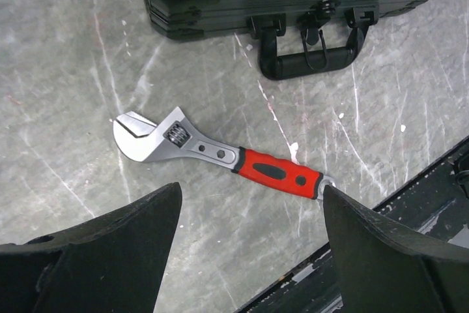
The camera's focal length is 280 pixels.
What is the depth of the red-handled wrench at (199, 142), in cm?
28.6
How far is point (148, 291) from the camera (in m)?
0.108
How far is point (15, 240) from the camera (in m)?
0.243
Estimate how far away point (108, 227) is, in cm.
8.5
